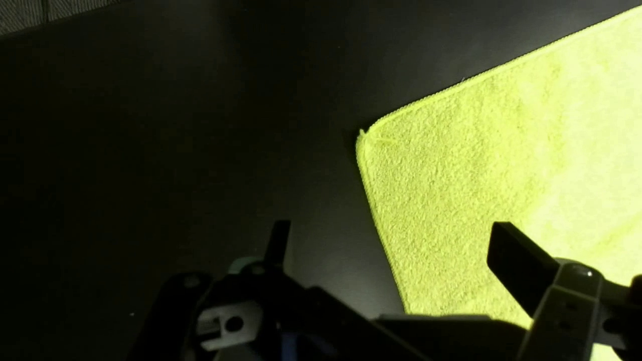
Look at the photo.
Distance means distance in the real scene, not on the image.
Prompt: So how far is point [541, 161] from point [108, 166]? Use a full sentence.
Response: The straight-line distance between point [541, 161] and point [108, 166] is 0.343 m.

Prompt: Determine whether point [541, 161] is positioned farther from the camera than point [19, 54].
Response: yep

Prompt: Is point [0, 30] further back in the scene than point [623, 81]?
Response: nope

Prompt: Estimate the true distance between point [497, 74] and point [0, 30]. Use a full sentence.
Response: A straight line from point [497, 74] to point [0, 30] would be 0.355 m long.

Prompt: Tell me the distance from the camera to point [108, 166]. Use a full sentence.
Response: In this image, the depth of point [108, 166] is roughly 0.274 m.

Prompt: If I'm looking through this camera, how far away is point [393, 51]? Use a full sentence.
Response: Point [393, 51] appears at a camera distance of 0.277 m.

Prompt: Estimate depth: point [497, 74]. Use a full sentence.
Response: From where the picture was taken, point [497, 74] is about 0.287 m away.

